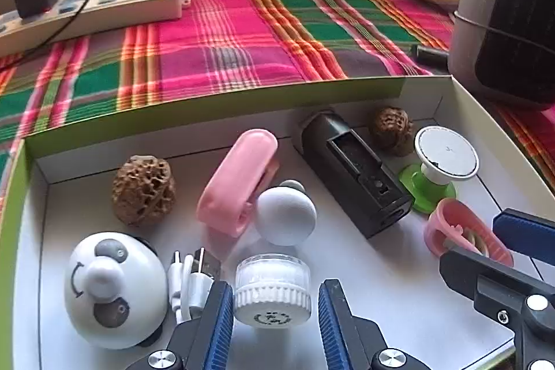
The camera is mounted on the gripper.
In the real world, how wide is the pink case at (246, 171)?
=> about 0.020 m
the depth at the pink case at (246, 171)?
=> about 0.144 m
